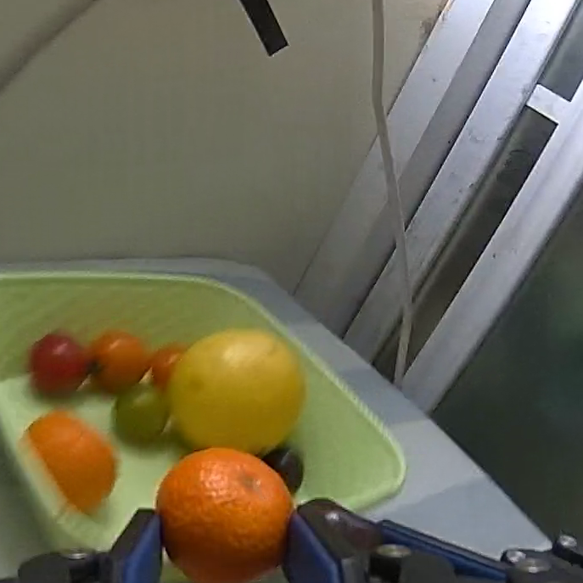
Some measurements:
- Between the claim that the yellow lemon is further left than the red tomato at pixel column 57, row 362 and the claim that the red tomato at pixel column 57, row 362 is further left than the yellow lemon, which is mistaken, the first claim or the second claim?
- the first claim
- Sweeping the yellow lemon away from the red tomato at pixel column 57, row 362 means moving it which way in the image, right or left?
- right
